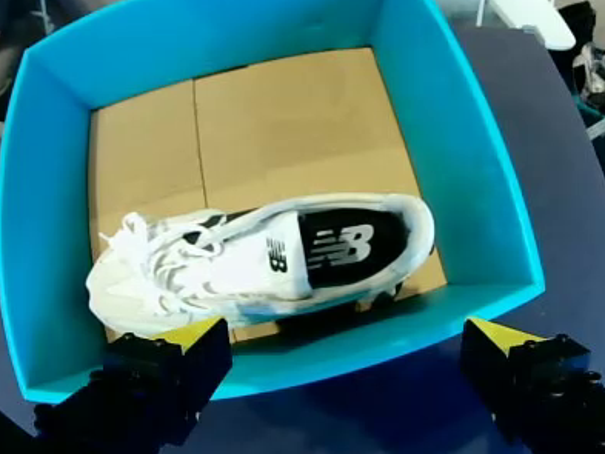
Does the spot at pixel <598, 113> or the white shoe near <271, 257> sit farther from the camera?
the spot at pixel <598, 113>
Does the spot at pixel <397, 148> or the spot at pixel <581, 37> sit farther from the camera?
the spot at pixel <581, 37>
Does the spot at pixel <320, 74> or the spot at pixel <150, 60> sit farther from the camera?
the spot at pixel <320, 74>
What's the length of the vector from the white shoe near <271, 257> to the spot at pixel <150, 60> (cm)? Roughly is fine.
25 centimeters
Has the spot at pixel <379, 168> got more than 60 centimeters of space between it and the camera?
no
